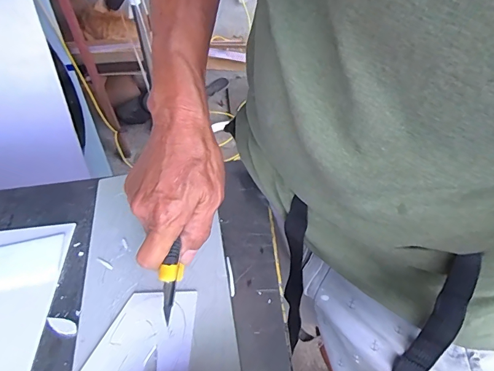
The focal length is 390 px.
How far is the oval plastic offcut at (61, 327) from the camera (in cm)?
35.3
